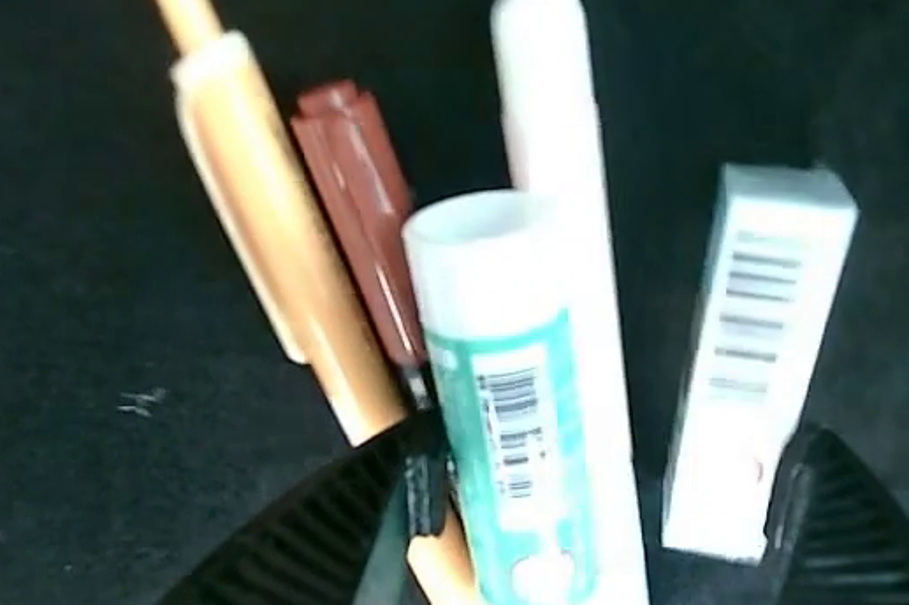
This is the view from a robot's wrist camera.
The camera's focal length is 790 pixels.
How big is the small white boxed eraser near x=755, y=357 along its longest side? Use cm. 6.6
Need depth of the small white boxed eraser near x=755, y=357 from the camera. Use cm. 11.7
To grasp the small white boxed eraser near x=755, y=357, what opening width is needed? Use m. 0.017
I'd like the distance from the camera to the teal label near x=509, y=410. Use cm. 11.1
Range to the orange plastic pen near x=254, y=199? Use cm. 11.7
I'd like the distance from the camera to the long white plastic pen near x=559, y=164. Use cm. 11.0
